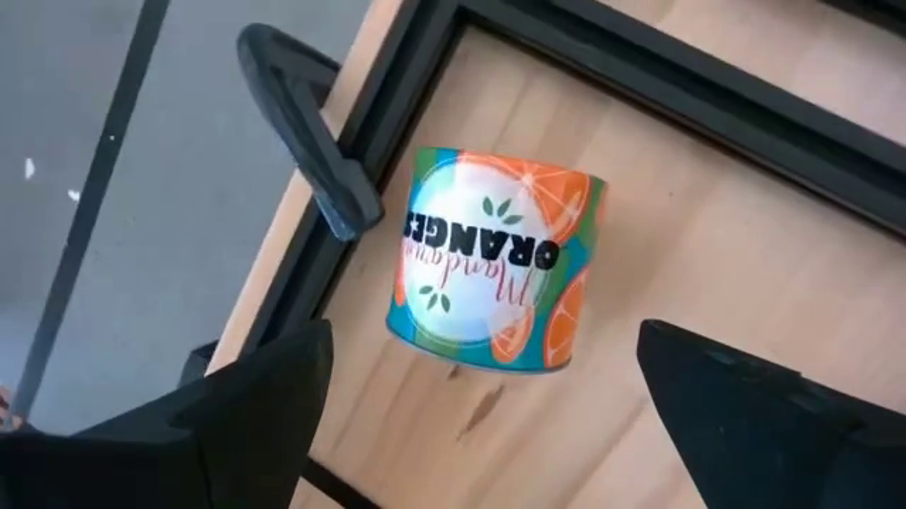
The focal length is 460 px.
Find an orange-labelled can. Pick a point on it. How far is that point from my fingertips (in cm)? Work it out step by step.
Where the fingertips would meet: pixel (495, 334), depth ≈ 10.9 cm
Orange-labelled can: pixel (494, 265), depth ≈ 12.9 cm
Ahead = object depth - fingertip depth = 12.9 - 10.9 = 2.0 cm
Right of the fingertips ≈ 0.2 cm
Down from the fingertips ≈ -1.6 cm
Distance = √(ahead² + right² + down²) = √(2.0² + 0.2² + (-1.6)²) = 2.6 cm
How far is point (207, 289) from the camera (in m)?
1.302
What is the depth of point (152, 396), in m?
1.402
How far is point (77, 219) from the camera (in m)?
1.399
